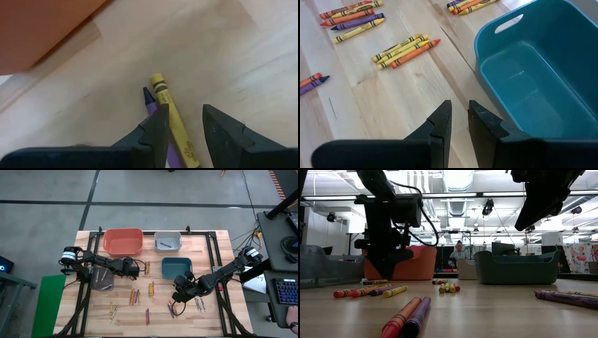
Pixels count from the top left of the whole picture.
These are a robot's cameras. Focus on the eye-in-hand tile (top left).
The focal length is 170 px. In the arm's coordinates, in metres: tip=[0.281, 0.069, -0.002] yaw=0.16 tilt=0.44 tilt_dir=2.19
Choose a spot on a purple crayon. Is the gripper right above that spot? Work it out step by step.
Purple crayon: at (150, 102)
Going straight down, the gripper lands at: (188, 109)
Error right in the picture ≈ -0.026 m
Error up in the picture ≈ 0.005 m
Picture right, in the arm's axes = (cos(yaw), sin(yaw)) = (cos(0.16), sin(0.16)) = (0.987, 0.159)
Picture up, in the arm's axes = (-sin(yaw), cos(yaw)) = (-0.159, 0.987)
Move = error right × picture right + error up × picture up = -0.026 × (0.987, 0.159) + 0.005 × (-0.159, 0.987) = (-0.026, 0.001) m
Target = tip + move = (0.281, 0.069) + (-0.026, 0.001) = (0.255, 0.070) m
Distance to move = √((-0.026)² + 0.001²) = 0.026 m
Lined up (within 0.02 m)? 0.026 ≥ 0.02, so no
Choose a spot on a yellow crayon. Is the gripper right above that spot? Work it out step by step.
Yellow crayon: at (176, 124)
Going straight down, the gripper lands at: (188, 109)
Error right in the picture ≈ -0.007 m
Error up in the picture ≈ -0.010 m
Picture right, in the arm's axes = (cos(yaw), sin(yaw)) = (cos(0.16), sin(0.16)) = (0.987, 0.159)
Picture up, in the arm's axes = (-sin(yaw), cos(yaw)) = (-0.159, 0.987)
Move = error right × picture right + error up × picture up = -0.007 × (0.987, 0.159) + (-0.010) × (-0.159, 0.987) = (-0.005, -0.011) m
Target = tip + move = (0.281, 0.069) + (-0.005, -0.011) = (0.276, 0.058) m
Distance to move = √((-0.005)² + (-0.011)²) = 0.012 m
Lined up (within 0.02 m)? 0.012 < 0.02, so yes
